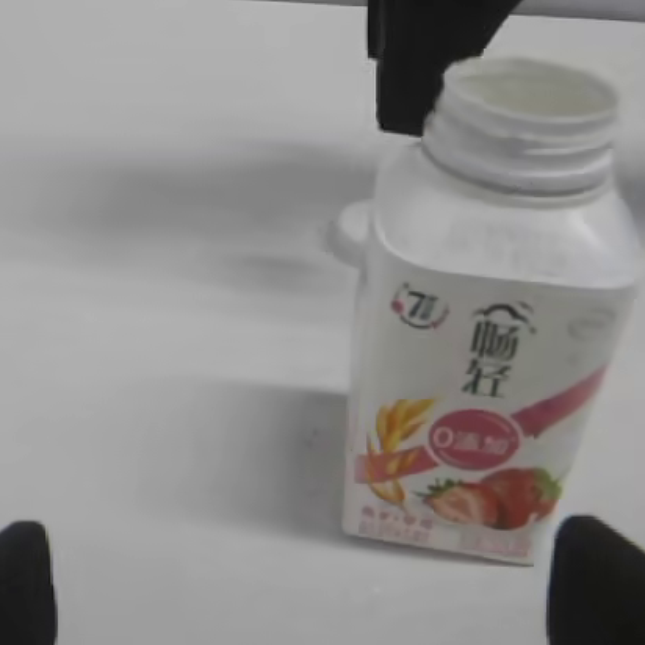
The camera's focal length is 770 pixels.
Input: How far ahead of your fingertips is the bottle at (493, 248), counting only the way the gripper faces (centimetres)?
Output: 7.5 centimetres from the fingertips.
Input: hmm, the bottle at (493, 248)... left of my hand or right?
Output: Right, judging by the image.
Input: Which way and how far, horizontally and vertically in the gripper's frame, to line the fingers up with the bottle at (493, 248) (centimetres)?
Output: Go 4.5 centimetres to the right and 3.3 centimetres up.
